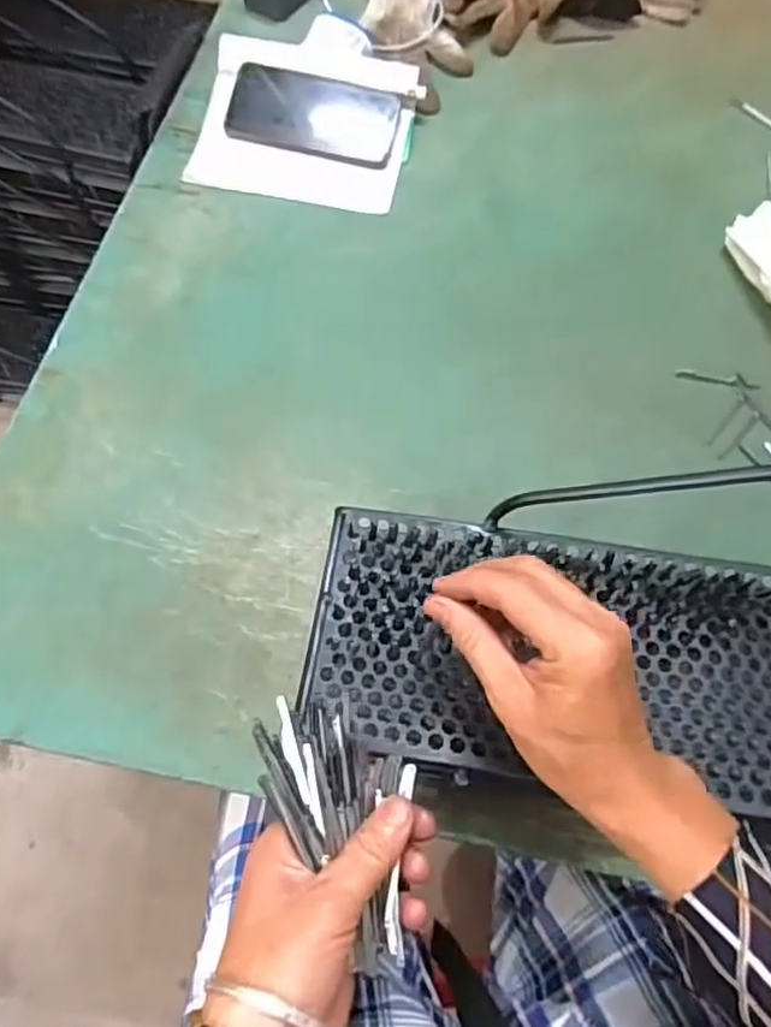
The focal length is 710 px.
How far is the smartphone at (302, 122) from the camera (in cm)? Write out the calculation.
Edge pixels: (230, 98), (396, 133)
Actual size parallel to the image plane ~ 16.7 cm
Size in the image = sqrt((396 - 230)**2 + (133 - 98)**2) = 170 px
Depth = focal length * actual size / size in the image = 710 * 16.7 / 170 = 69.7 cm
